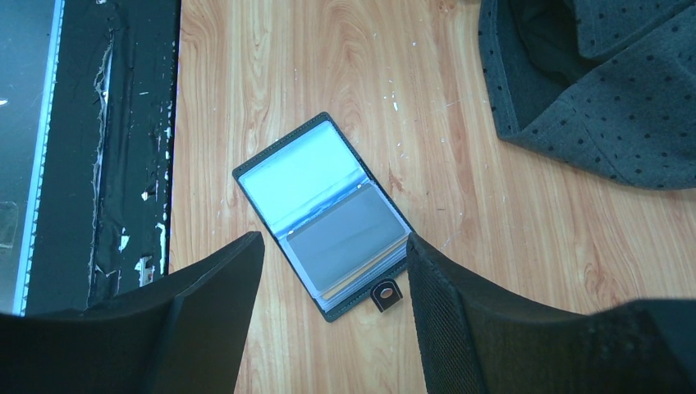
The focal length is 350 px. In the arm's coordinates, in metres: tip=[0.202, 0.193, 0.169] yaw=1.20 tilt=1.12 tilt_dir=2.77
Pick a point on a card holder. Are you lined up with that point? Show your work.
Card holder: pixel (336, 225)
Where the gripper would land if it went straight down: (337, 262)
Offset right in the picture ≈ 0.000 m
Offset up in the picture ≈ 0.030 m
Picture right, in the arm's axes = (cos(yaw), sin(yaw)) = (cos(1.20), sin(1.20)) = (0.362, 0.932)
Picture up, in the arm's axes = (-sin(yaw), cos(yaw)) = (-0.932, 0.362)
Move = offset right · picture right + offset up · picture up = 0.000 · (0.362, 0.932) + 0.030 · (-0.932, 0.362) = (-0.028, 0.011) m
Goal = tip + move = (0.202, 0.193) + (-0.028, 0.011) = (0.174, 0.204) m
Length of the move = √((-0.028)² + 0.011²) = 0.030 m
Lined up (within 0.02 m)? 0.030 ≥ 0.02, so no
